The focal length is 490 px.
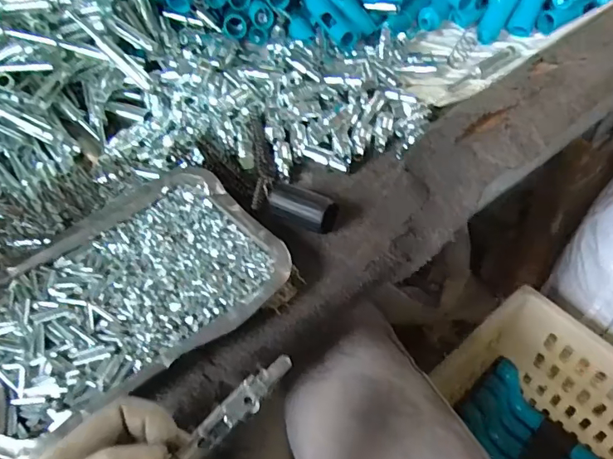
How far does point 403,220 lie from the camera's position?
47.1 centimetres

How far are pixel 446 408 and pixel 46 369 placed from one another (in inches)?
13.62

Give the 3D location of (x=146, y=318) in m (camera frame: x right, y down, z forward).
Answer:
(-0.133, 0.074, 0.412)

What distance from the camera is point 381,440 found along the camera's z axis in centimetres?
42.6

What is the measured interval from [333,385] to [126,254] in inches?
9.06

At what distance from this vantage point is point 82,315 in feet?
1.35

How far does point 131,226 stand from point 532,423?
75.5cm

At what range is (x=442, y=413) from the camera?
44.3cm

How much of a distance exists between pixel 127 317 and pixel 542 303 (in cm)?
58.1

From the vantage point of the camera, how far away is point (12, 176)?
21.62 inches

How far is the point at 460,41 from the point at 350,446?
0.55m

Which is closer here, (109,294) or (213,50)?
(109,294)

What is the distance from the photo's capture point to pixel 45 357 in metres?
0.39

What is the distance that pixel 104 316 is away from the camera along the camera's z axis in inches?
16.20

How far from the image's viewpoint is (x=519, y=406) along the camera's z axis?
2.750 feet

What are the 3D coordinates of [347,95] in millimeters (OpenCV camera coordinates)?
(50, -161, 588)

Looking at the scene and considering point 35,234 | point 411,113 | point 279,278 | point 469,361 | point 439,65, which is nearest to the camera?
point 279,278

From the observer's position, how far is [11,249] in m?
0.44

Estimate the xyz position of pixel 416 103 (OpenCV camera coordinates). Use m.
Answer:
(0.132, -0.149, 0.578)

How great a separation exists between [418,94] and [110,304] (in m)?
0.44

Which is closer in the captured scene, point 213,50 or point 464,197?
point 464,197

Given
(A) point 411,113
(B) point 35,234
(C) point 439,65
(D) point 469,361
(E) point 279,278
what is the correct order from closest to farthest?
1. (E) point 279,278
2. (B) point 35,234
3. (A) point 411,113
4. (C) point 439,65
5. (D) point 469,361

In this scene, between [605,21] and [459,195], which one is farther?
[605,21]
